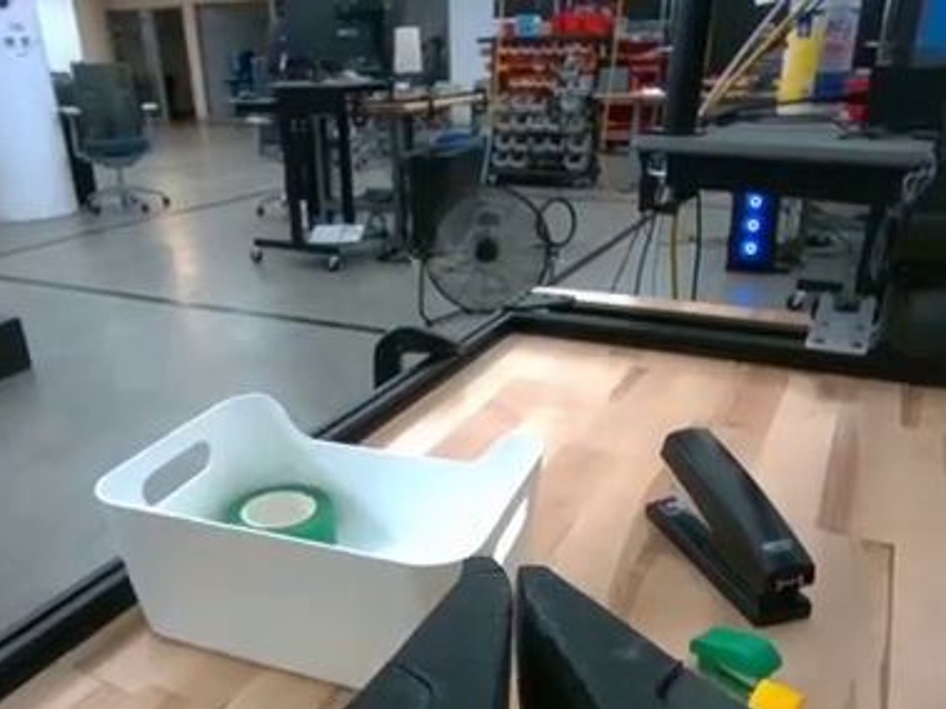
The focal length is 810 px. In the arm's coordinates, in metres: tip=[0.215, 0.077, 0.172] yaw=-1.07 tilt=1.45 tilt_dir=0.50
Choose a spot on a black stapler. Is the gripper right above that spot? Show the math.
Black stapler: pixel (727, 520)
Spot straight below the gripper: below the picture
Gap right in the picture ≈ 0.135 m
Gap up in the picture ≈ 0.275 m
Picture right, in the arm's axes = (cos(yaw), sin(yaw)) = (cos(-1.07), sin(-1.07)) = (0.480, -0.877)
Picture up, in the arm's axes = (-sin(yaw), cos(yaw)) = (0.877, 0.480)
Move = gap right × picture right + gap up × picture up = 0.135 × (0.480, -0.877) + 0.275 × (0.877, 0.480) = (0.306, 0.014) m
Goal = tip + move = (0.215, 0.077) + (0.306, 0.014) = (0.521, 0.091) m
Distance to move = √(0.306² + 0.014²) = 0.306 m
Lined up (within 0.02 m)? 0.306 ≥ 0.02, so no
